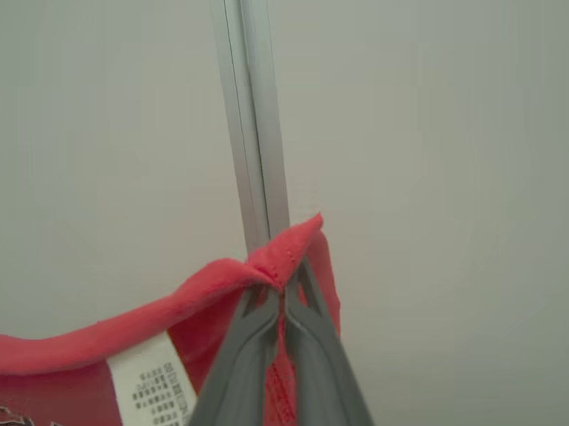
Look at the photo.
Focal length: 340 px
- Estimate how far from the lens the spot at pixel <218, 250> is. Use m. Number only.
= 0.537
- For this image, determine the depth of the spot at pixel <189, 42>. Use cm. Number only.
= 47.5
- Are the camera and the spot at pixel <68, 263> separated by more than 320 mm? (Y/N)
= Y.
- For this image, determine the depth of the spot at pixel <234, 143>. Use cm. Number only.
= 49.7
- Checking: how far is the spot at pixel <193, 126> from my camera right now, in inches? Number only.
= 19.8
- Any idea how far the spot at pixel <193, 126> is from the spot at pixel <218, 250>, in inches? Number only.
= 7.5
